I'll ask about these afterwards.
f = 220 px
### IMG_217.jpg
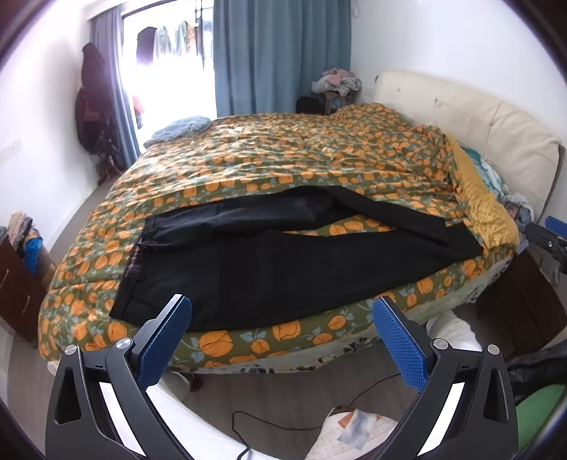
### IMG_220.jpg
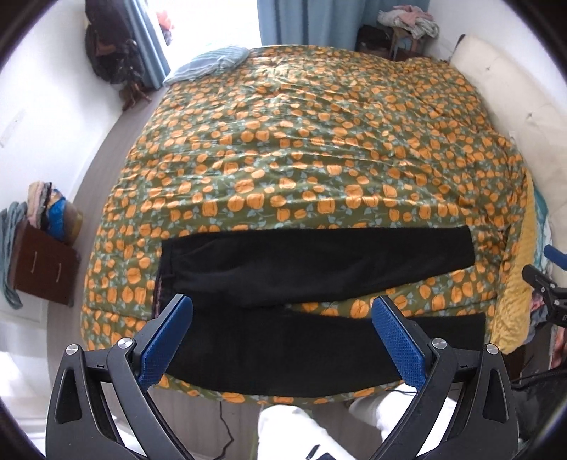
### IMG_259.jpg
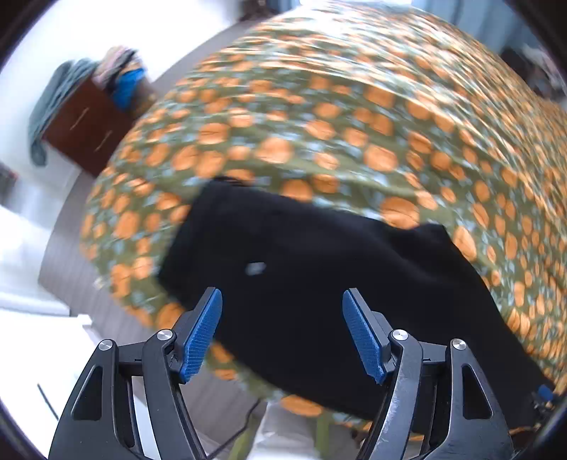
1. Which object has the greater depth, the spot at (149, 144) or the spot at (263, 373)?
spot at (149, 144)
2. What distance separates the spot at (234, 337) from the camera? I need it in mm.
221
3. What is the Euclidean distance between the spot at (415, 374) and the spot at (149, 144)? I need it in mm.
482
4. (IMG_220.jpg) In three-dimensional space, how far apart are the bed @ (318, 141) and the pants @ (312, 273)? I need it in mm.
445
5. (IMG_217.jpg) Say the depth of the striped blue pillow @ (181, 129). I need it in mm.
1275
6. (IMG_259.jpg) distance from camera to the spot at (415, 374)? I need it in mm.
49
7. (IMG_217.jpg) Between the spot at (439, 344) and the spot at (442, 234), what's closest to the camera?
spot at (439, 344)
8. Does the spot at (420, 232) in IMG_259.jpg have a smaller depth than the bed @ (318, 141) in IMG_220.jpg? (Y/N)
Y.
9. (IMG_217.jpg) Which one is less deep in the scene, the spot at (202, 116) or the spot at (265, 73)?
spot at (202, 116)
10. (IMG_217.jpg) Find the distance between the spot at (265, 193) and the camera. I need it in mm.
657
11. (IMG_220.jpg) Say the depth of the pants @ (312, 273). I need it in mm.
499
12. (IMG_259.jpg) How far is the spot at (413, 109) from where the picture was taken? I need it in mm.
289
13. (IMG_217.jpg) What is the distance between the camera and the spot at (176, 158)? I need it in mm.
958
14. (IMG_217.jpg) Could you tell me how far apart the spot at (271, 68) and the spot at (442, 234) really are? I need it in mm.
2364
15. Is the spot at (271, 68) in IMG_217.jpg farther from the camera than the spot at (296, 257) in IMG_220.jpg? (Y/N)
Y.
